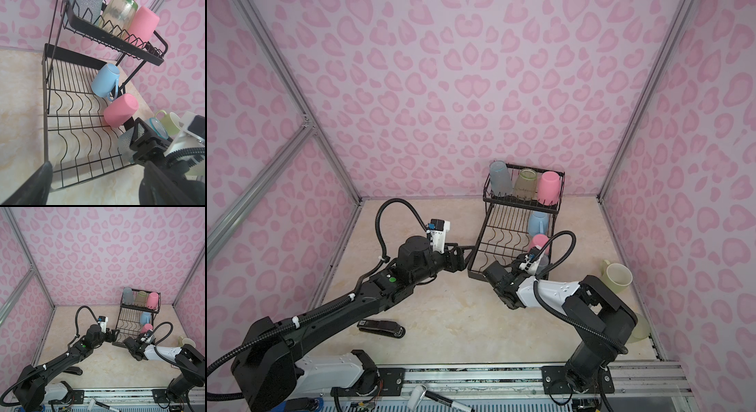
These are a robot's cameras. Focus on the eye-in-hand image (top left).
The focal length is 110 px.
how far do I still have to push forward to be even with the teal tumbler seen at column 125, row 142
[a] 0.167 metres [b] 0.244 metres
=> a
